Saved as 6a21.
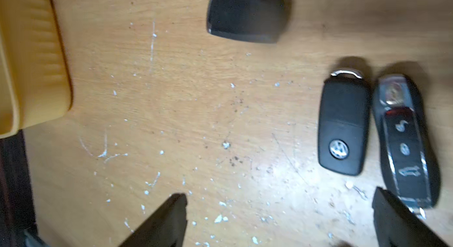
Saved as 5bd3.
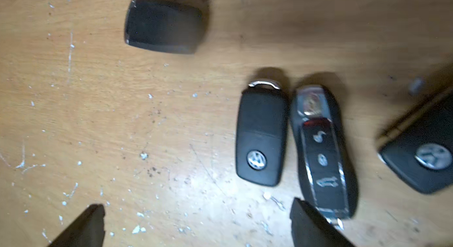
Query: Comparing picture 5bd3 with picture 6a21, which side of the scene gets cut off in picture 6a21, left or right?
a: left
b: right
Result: b
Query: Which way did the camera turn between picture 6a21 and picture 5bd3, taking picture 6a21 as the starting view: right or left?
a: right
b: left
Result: a
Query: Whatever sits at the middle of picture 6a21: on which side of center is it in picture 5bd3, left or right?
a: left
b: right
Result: a
